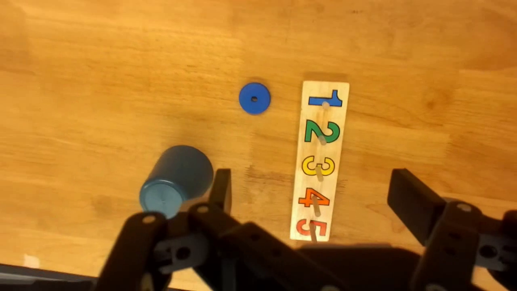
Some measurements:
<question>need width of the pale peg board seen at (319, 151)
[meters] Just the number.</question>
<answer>0.056</answer>
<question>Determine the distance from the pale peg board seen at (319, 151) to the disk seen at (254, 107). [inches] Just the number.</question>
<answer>3.9</answer>
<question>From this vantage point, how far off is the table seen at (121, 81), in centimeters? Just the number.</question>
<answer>37.3</answer>
